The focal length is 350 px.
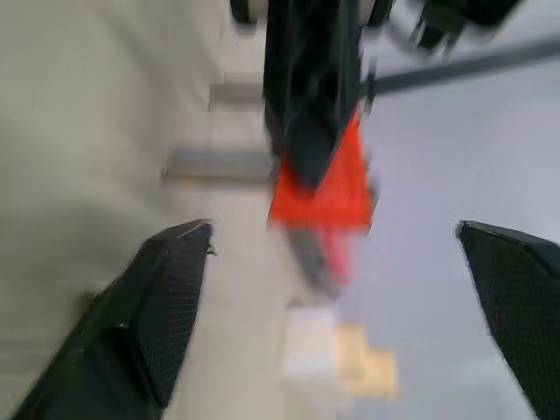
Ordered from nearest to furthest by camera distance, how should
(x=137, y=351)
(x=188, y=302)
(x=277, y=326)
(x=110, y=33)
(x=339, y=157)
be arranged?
(x=137, y=351), (x=188, y=302), (x=339, y=157), (x=110, y=33), (x=277, y=326)

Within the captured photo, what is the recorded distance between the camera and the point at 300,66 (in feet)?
0.32

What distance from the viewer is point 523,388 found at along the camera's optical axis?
72mm

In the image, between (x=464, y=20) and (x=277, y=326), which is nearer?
(x=464, y=20)

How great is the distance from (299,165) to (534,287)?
6.4 cm

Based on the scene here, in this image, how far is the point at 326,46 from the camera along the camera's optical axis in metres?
0.10

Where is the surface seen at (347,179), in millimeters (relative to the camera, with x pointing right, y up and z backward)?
(24, 10, -115)

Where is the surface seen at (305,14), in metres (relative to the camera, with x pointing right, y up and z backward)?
(0.009, 0.057, -0.100)

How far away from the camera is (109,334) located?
57mm

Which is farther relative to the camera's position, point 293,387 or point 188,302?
point 293,387

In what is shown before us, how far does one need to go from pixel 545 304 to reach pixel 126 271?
8.3 centimetres

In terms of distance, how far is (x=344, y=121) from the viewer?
100 mm

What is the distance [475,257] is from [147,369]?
0.09 m

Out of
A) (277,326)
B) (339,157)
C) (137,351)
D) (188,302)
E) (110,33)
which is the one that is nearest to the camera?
(137,351)

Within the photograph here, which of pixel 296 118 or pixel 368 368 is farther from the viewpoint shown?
pixel 368 368

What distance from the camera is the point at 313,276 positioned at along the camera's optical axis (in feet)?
1.68

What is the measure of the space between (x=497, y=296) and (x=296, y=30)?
0.09m

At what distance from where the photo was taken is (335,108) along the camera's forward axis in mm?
97

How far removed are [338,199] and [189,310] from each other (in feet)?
0.19

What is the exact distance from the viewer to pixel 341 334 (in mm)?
394

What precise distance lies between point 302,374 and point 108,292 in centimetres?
36.6

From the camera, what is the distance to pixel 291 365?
1.214 ft

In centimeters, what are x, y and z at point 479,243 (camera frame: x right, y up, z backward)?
(5.5, -0.9, -9.2)
